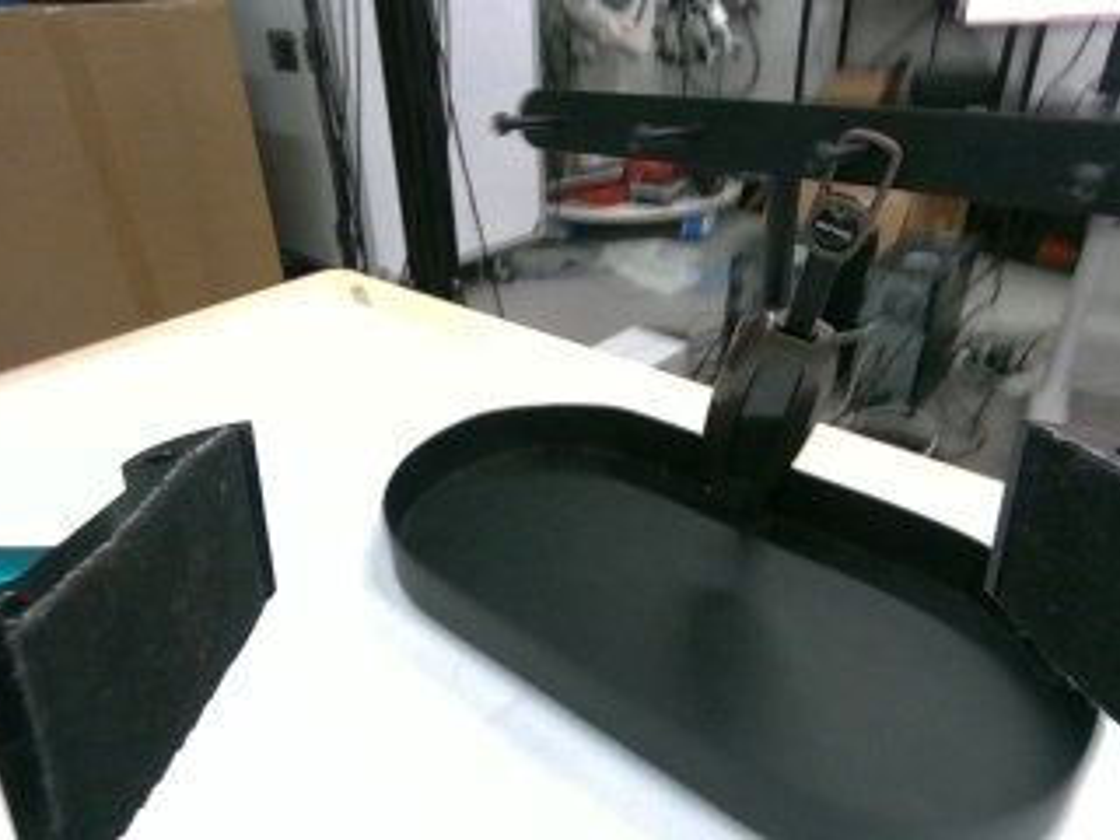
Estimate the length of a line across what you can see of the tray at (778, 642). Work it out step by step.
Physical size ~ 28.6 cm
Edge pixels: (387, 500), (1076, 765)
Size in pixels = sqrt((1076 - 387)**2 + (765 - 500)**2) = 738 px
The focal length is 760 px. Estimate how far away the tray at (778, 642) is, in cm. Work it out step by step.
Depth = focal length * physical size / size in pixels = 760 * 28.6 / 738 = 29.5 cm
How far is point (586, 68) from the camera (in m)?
2.968
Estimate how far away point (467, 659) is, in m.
0.304
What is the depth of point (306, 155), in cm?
228.9
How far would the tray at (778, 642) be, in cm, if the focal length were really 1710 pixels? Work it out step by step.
Depth = focal length * physical size / size in pixels = 1710 * 28.6 / 738 = 66.3 cm
